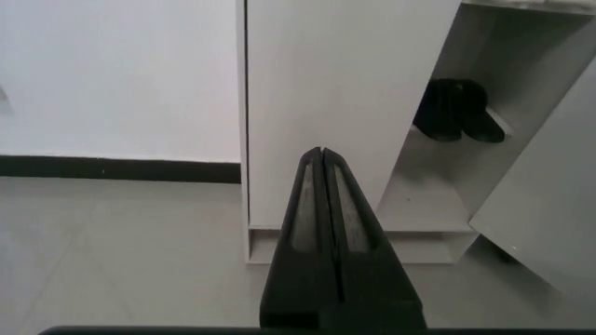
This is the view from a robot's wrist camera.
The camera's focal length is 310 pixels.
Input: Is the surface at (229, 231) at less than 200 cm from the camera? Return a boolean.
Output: True
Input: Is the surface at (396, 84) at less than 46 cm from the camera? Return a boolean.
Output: True
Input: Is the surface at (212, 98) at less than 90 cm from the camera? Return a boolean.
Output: True
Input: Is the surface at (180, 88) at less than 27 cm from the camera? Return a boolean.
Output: False
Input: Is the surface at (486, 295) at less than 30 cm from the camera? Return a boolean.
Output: False
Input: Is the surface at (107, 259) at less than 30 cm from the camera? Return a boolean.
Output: False
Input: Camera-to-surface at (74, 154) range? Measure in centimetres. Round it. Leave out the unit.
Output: 69
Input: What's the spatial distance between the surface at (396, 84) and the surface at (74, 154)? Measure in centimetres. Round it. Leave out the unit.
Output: 71
